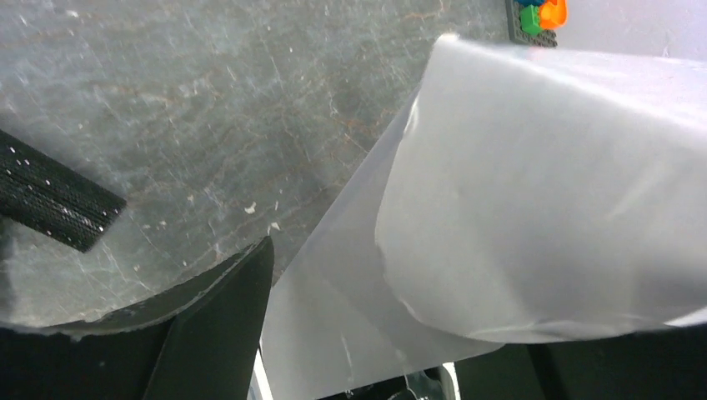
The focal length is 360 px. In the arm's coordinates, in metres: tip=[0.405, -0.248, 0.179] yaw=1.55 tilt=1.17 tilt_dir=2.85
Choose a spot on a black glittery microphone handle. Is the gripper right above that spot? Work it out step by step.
Black glittery microphone handle: at (52, 200)
Going straight down, the gripper lands at: (242, 262)
Offset right in the image ≈ -0.117 m
Offset up in the image ≈ 0.030 m
Image right, in the arm's axes = (cos(yaw), sin(yaw)) = (cos(1.55), sin(1.55)) = (0.021, 1.000)
Image up, in the arm's axes = (-sin(yaw), cos(yaw)) = (-1.000, 0.021)
Move = offset right × image right + offset up × image up = -0.117 × (0.021, 1.000) + 0.030 × (-1.000, 0.021) = (-0.032, -0.116) m
Goal = tip + move = (0.405, -0.248) + (-0.032, -0.116) = (0.373, -0.364) m
Length of the move = √((-0.032)² + (-0.116)²) = 0.120 m
Lined up (within 0.02 m)? 0.120 ≥ 0.02, so no
